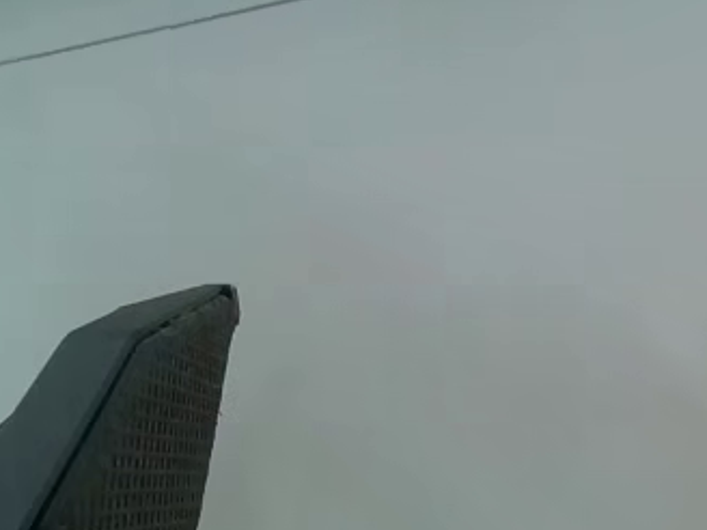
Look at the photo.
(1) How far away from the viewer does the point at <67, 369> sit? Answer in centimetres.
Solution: 7.5 centimetres.
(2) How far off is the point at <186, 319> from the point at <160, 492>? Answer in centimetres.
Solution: 1.8 centimetres.
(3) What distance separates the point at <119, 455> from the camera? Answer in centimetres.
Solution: 7.1 centimetres.
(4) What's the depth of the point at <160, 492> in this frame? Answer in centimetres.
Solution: 7.8 centimetres.
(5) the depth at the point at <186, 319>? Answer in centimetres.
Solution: 8.9 centimetres.
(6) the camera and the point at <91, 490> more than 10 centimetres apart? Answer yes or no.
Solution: No.
